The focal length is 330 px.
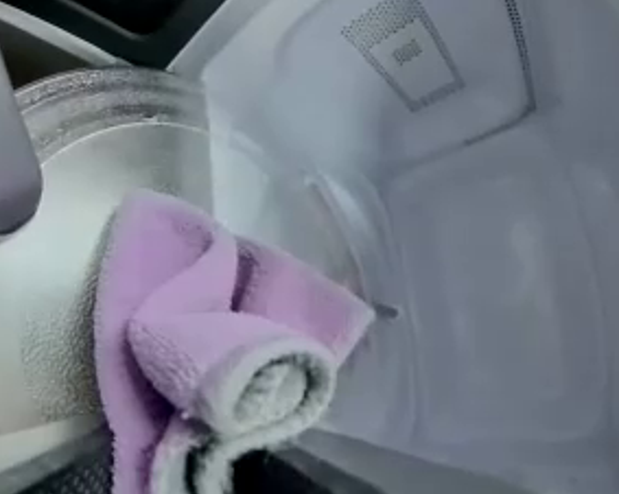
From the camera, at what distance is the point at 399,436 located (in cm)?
27.6

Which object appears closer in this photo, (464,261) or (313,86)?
(313,86)

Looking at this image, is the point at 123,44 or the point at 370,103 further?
the point at 370,103

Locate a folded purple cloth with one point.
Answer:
(189,333)

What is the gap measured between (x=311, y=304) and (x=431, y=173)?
0.996ft

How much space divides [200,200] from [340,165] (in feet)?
0.608

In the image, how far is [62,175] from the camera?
10.2 centimetres

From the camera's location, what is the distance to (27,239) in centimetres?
8.7

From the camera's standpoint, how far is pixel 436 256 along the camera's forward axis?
14.17 inches

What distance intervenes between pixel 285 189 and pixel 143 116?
4.17 inches

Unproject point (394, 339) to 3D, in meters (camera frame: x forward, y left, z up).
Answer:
(0.305, -0.079, -0.082)

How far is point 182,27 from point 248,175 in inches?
3.79

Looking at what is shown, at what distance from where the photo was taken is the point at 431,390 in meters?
0.329

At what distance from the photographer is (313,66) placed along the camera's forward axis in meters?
0.226

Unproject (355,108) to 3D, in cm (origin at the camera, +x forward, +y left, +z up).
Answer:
(28.4, -4.3, 11.7)

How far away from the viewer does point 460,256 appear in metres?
0.345

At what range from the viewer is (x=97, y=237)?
11.3cm
